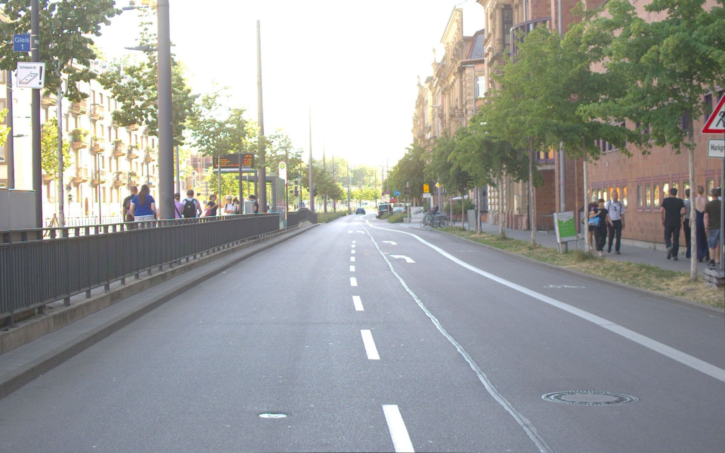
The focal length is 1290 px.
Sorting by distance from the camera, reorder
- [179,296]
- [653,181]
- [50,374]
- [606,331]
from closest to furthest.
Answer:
[50,374]
[606,331]
[179,296]
[653,181]

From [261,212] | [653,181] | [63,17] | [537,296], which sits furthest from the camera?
[261,212]

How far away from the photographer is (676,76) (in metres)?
22.6

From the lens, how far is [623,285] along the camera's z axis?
25185 mm

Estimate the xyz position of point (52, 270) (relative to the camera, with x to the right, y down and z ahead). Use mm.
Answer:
(-3427, 533, 14422)

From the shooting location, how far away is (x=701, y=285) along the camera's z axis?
22.8 m

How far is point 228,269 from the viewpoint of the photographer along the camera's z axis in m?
29.2

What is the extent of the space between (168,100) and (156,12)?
2.12 metres

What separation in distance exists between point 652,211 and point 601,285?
568 inches

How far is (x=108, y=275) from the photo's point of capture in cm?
1786

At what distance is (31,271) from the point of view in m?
13.5

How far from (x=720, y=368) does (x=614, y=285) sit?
13346 millimetres

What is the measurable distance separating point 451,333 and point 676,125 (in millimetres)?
8955

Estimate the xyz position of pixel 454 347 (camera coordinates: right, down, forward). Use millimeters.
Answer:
(1045, 1377, 14345)

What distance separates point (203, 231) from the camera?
29404mm

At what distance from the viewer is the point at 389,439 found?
342 inches

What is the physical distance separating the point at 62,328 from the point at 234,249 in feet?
73.3

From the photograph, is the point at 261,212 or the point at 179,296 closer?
the point at 179,296

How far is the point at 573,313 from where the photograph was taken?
18.7 metres

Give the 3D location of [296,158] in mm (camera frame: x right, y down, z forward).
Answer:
(-3697, -3650, 74920)

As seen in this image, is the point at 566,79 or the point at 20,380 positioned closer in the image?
the point at 20,380

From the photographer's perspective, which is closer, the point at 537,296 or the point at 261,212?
the point at 537,296

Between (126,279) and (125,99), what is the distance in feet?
40.1
